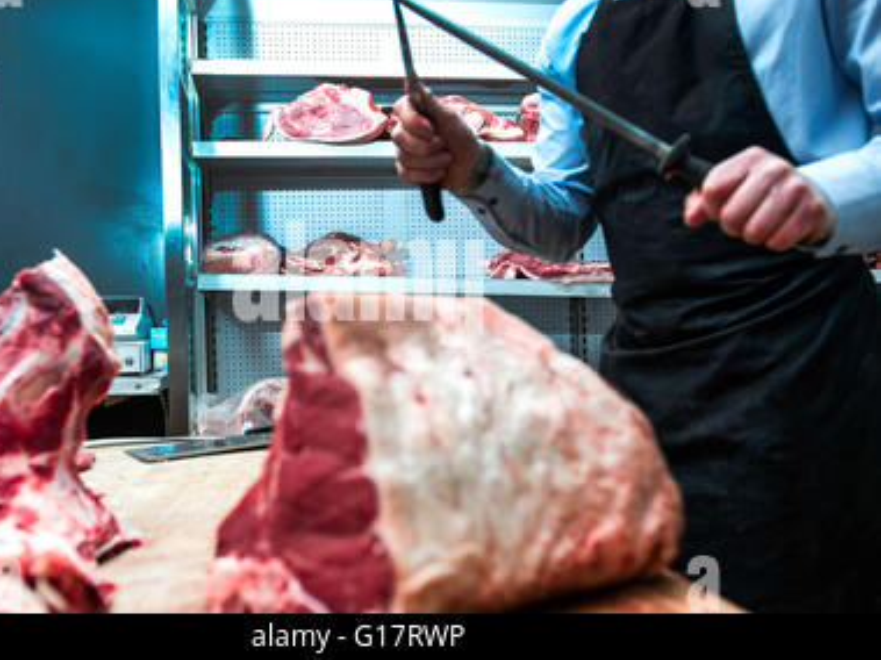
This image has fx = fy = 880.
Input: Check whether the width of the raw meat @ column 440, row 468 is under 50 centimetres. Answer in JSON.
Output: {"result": true}
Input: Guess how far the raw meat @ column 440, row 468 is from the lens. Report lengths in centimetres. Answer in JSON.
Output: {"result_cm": 60.4}
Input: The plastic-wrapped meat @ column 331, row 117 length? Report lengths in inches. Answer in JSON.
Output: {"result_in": 10.2}
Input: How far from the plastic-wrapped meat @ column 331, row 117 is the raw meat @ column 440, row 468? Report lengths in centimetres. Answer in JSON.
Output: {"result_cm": 149.7}
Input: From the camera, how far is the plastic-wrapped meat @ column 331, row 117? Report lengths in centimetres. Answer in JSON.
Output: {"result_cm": 199.2}
